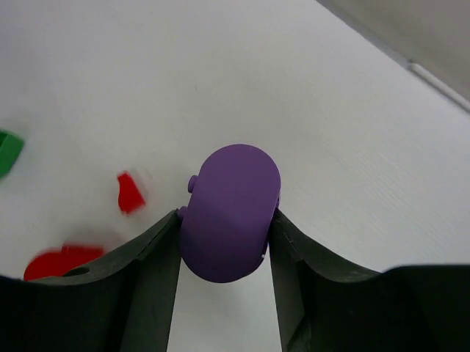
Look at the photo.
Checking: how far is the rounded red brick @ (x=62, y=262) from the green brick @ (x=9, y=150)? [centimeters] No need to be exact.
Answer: 12
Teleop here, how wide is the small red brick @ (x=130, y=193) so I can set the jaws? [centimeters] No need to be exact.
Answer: 2
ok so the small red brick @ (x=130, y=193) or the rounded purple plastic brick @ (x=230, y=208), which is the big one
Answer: rounded purple plastic brick
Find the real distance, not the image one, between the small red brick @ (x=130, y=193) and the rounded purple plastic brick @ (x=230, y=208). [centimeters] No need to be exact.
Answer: 14
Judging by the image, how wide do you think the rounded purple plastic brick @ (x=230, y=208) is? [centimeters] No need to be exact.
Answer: 4
